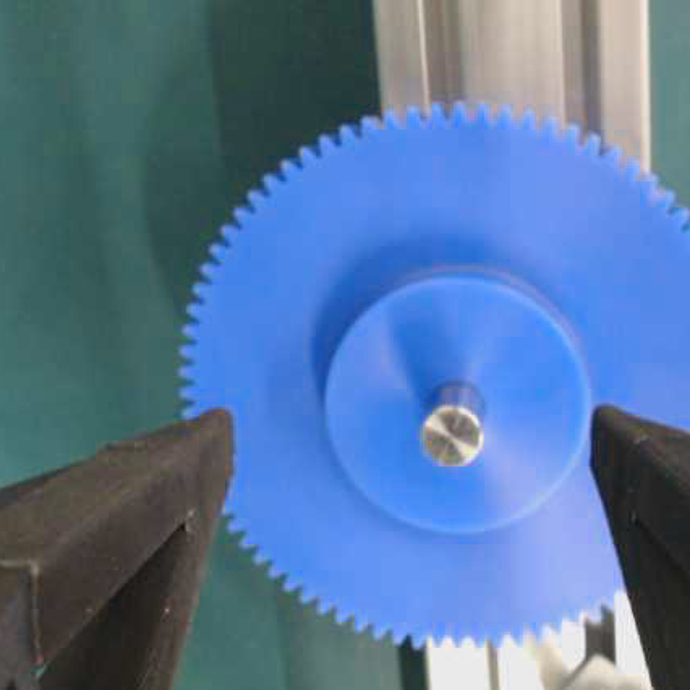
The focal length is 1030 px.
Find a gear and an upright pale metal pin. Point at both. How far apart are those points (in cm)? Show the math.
Gear: at (475, 212), depth ≈ 21.0 cm
Upright pale metal pin: at (454, 434), depth ≈ 19.6 cm
Difference across the image ≈ 4.5 cm
Depth difference = 21.0 - 19.6 = 1.4 cm
Straight-line distance = √(difference across the image² + depth difference²) = √(4.5² + 1.4²) = 4.7 cm
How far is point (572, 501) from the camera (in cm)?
22.3
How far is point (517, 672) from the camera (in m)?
0.27
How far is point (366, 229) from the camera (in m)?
0.21
